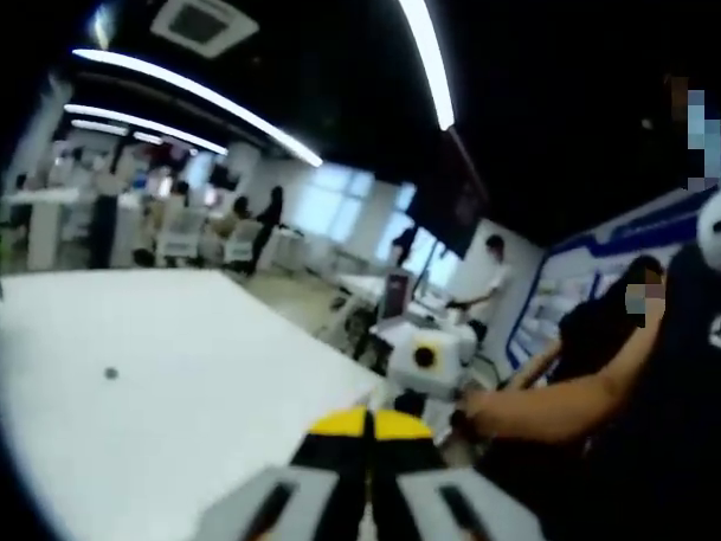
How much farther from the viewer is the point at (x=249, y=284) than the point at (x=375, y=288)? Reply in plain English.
The range offset of the point at (x=249, y=284) beyond the point at (x=375, y=288) is 0.81 m.
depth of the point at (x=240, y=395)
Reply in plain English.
Along the camera's viewing axis, the point at (x=240, y=395) is 0.44 m out.
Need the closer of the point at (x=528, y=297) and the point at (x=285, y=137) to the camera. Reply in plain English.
The point at (x=528, y=297) and the point at (x=285, y=137) differ in depth, and the closer of them is the point at (x=528, y=297).
